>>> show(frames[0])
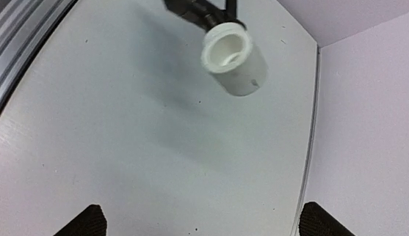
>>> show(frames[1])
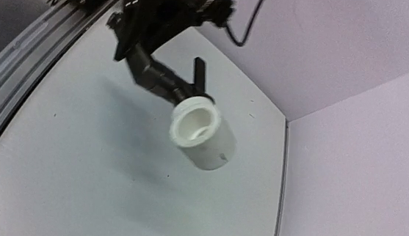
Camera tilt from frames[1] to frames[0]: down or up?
Down.

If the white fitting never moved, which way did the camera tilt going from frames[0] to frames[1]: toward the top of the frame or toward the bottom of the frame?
Toward the top of the frame.

